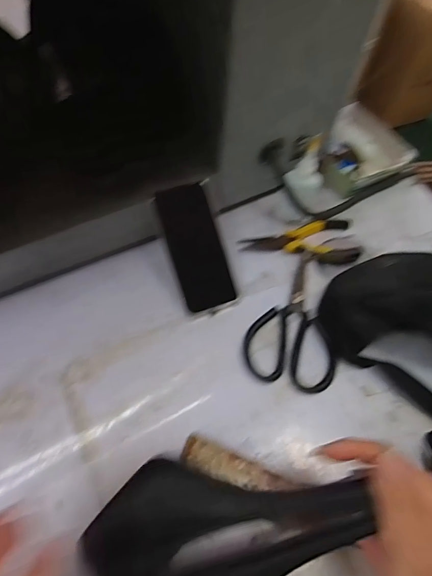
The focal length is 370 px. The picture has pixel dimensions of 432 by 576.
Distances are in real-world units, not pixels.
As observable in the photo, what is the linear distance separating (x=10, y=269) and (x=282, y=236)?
36.9 centimetres

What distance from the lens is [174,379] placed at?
42.3cm

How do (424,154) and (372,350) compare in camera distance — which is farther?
(424,154)

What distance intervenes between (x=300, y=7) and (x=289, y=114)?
0.12m

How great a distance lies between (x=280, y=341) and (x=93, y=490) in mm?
259

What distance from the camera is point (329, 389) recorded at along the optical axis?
43.0cm

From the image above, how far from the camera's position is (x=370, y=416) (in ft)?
1.38

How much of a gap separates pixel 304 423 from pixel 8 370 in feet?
1.10

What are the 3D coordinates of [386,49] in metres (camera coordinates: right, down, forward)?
(0.763, -1.093, 1.742)

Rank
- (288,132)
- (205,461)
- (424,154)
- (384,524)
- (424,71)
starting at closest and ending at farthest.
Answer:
1. (384,524)
2. (205,461)
3. (288,132)
4. (424,71)
5. (424,154)

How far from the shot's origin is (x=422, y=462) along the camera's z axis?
39.7 centimetres

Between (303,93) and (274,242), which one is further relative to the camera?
(274,242)

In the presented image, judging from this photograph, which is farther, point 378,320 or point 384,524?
point 378,320

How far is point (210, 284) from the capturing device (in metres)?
0.46

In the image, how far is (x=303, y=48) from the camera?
1.327 ft

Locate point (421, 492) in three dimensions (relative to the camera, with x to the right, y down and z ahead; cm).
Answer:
(13.6, 13.8, 27.3)

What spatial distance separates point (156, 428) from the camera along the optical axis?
0.40m

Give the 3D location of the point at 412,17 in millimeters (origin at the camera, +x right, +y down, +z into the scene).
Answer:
(783, -1103, 1560)

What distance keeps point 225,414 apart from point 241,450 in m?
0.04

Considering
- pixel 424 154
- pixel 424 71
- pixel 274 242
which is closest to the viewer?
pixel 274 242

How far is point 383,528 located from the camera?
0.28 meters

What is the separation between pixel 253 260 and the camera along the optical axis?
508 mm

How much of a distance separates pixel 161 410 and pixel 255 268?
220 mm
